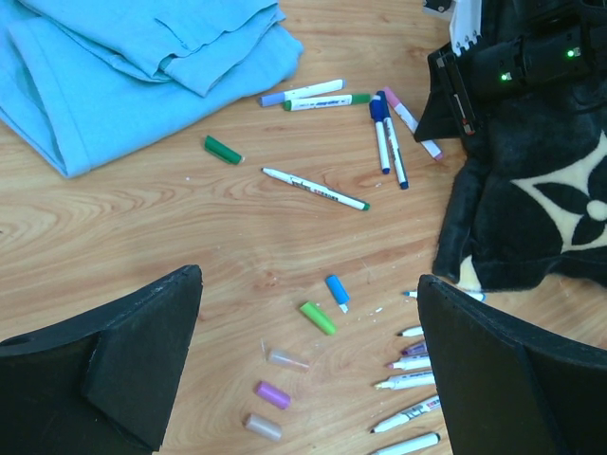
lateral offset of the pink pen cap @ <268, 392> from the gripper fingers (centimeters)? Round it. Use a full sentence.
In the left-right direction, the pink pen cap @ <268, 392> is displaced from the claw by 4 cm left.

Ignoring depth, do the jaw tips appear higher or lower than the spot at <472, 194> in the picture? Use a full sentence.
In the picture, the jaw tips appear lower than the spot at <472, 194>.

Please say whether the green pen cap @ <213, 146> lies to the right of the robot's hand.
Nope.

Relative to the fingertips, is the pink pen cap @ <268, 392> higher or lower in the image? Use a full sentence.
In the image, the pink pen cap @ <268, 392> appears lower than the fingertips.

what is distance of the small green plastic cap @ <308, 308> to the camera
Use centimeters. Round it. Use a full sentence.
From the lens, the small green plastic cap @ <308, 308> is about 36 cm away.

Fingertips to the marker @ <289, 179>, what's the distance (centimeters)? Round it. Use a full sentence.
The straight-line distance between the gripper tips and the marker @ <289, 179> is 27 cm.

